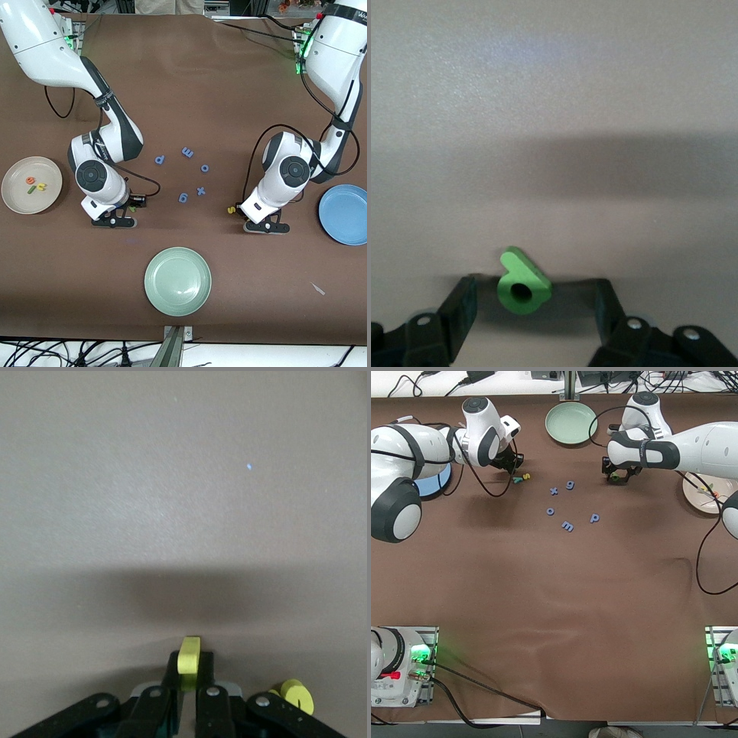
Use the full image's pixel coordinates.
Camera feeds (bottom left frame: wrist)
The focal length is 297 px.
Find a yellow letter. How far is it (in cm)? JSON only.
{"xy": [189, 654], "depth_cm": 13.9}
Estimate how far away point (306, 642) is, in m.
0.17
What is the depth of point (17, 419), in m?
0.15
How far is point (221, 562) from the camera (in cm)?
16.2
